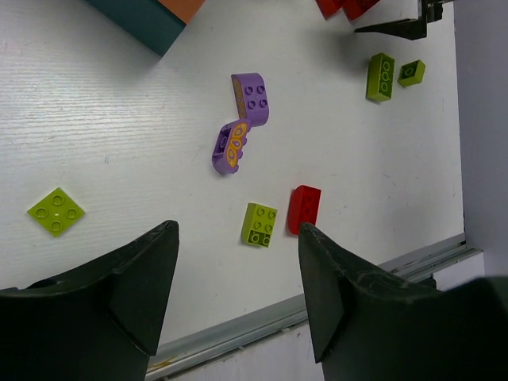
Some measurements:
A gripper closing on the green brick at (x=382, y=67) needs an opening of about 38 millimeters.
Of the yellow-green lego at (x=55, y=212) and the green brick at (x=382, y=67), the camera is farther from the green brick.
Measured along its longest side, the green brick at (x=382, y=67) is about 69 millimeters.
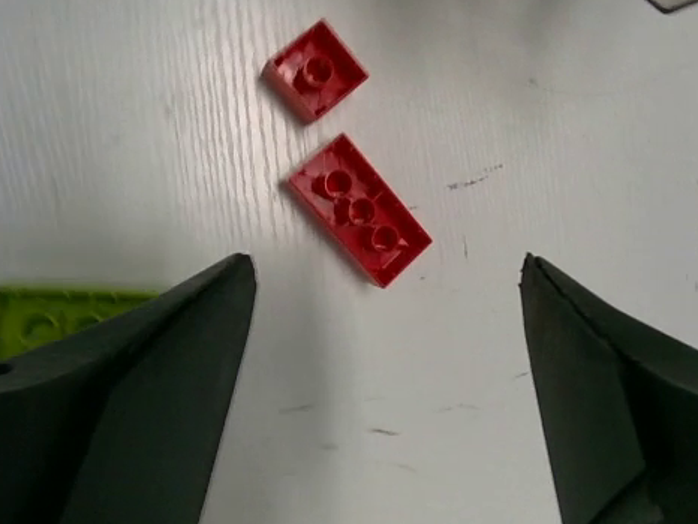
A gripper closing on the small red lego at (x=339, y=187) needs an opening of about 32 millimeters.
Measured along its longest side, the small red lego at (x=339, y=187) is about 64 millimeters.
